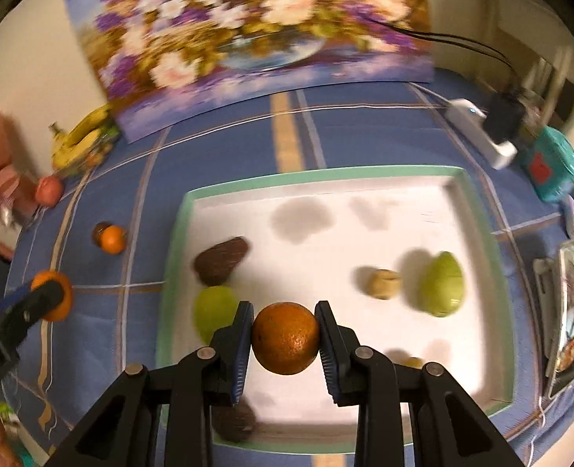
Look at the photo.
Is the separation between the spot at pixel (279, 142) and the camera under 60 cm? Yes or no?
yes
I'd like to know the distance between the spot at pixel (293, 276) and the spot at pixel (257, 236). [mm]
53 mm
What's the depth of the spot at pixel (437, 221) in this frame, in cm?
20.3 cm
